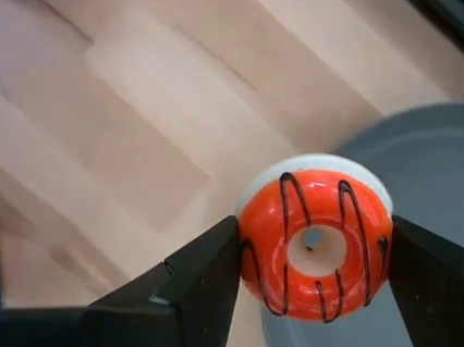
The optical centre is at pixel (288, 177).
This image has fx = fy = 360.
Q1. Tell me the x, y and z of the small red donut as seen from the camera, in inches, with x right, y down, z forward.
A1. 0.3, 0.3, 3.6

